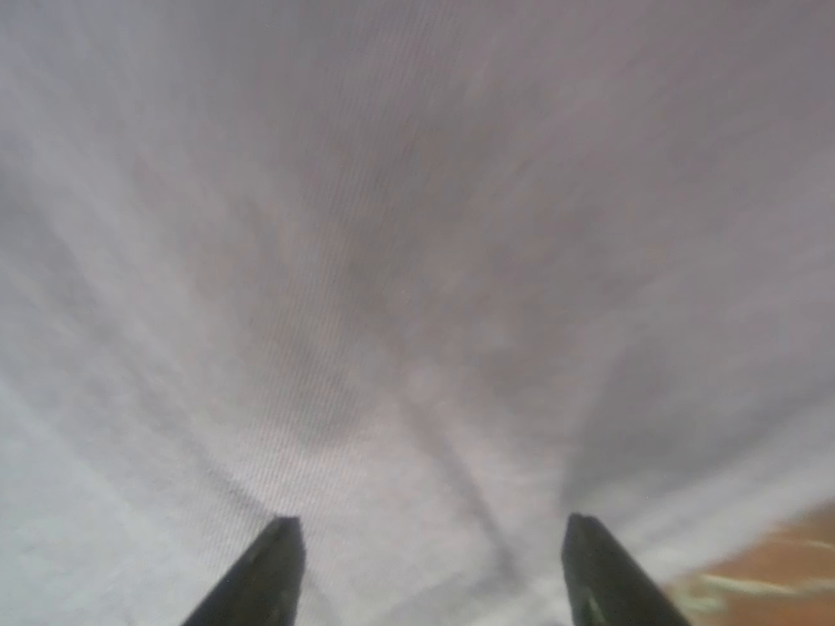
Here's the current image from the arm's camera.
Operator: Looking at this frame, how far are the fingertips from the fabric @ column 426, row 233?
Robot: Roughly 6.5cm.
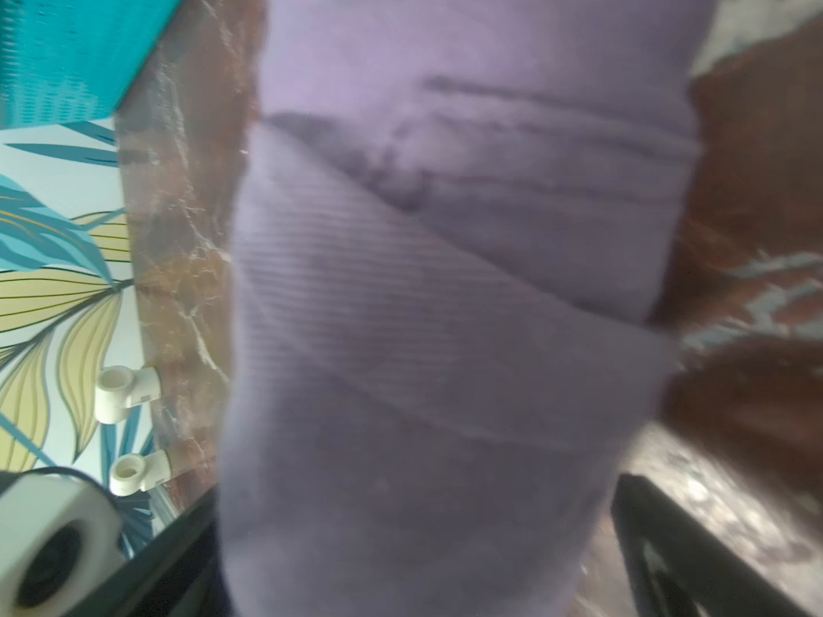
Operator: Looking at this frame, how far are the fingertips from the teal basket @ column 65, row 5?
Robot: Roughly 35.7cm.
